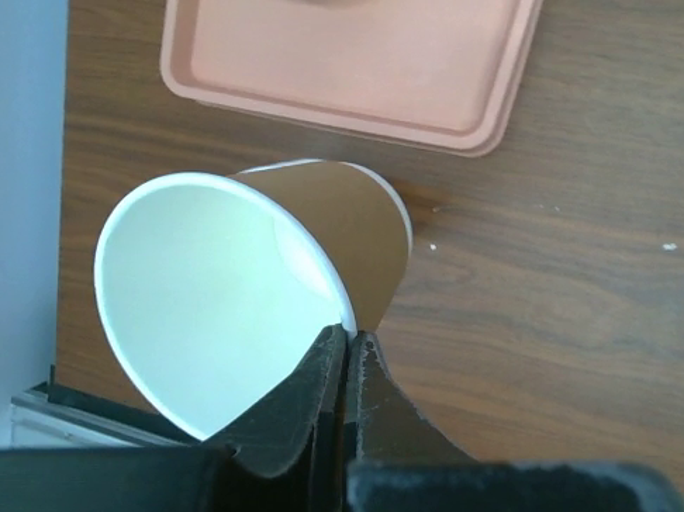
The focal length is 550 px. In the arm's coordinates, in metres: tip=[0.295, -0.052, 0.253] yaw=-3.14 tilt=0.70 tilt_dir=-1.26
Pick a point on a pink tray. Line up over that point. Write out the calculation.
Pink tray: pixel (407, 54)
Spot straight below the gripper: (450, 226)
Offset right in the image: about -0.028 m
Offset up in the image: about 0.111 m
Image right, in the arm's axes = (cos(yaw), sin(yaw)) = (cos(-3.14), sin(-3.14)) = (-1.000, -0.002)
Image up, in the arm's axes = (-sin(yaw), cos(yaw)) = (0.002, -1.000)
Move = offset right * image right + offset up * image up = -0.028 * (-1.000, -0.002) + 0.111 * (0.002, -1.000) = (0.028, -0.111) m
New position = tip + move = (0.295, -0.052) + (0.028, -0.111) = (0.323, -0.163) m
Distance to move = sqrt(0.028^2 + (-0.111)^2) = 0.114 m
Lined up already (within 0.02 m)? 0.114 >= 0.02, so no
